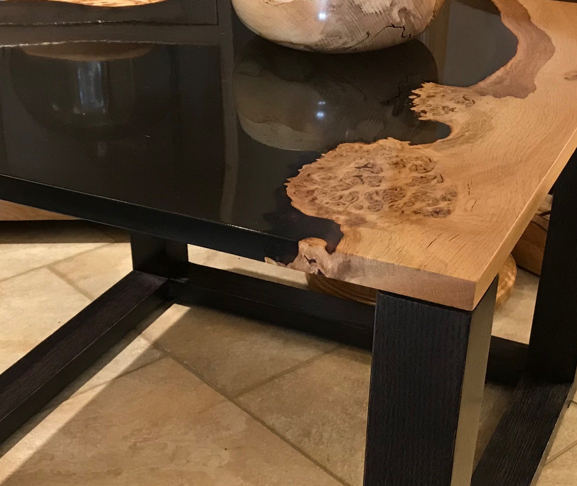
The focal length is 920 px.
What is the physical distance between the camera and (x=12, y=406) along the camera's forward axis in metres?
1.29

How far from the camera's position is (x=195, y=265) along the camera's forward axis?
5.42ft

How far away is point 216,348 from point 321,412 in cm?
24

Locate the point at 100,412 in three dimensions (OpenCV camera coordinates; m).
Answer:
(-0.28, 0.25, 1.36)

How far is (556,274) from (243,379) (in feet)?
1.61

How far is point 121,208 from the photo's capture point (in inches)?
28.8

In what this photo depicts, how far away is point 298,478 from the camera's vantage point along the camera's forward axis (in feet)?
4.08

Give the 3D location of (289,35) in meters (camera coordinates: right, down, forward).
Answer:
(0.00, -0.22, 1.00)

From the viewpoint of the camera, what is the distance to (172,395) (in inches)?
55.1

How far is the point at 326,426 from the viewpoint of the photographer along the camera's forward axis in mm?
1344

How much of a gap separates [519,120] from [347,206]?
0.79 ft

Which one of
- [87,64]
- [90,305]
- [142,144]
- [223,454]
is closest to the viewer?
[142,144]

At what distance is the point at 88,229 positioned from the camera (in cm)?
193

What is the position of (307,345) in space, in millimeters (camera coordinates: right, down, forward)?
(31, 171, 1541)

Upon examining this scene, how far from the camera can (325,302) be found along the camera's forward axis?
1563mm

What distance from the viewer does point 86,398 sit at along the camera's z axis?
139 centimetres

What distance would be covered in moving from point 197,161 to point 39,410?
0.71 m

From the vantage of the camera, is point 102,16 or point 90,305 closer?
point 102,16

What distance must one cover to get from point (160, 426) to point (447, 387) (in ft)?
2.45

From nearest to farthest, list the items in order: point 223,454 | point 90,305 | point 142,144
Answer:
point 142,144, point 223,454, point 90,305

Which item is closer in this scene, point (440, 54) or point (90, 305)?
point (440, 54)

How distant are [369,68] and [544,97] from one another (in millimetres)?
189

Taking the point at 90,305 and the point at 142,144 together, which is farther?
the point at 90,305
